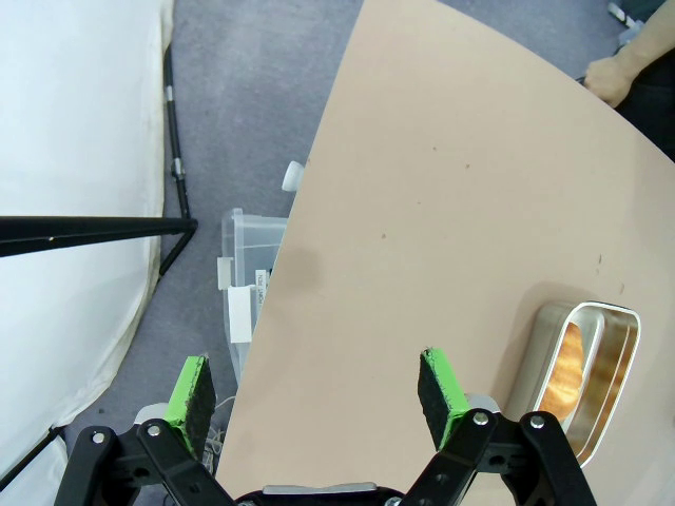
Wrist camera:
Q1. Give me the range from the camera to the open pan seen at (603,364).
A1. 12.9 inches

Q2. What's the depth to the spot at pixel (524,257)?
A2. 12.8 inches

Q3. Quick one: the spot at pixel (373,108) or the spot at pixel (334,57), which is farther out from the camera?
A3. the spot at pixel (334,57)

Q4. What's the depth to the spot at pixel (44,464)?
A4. 39.4 inches

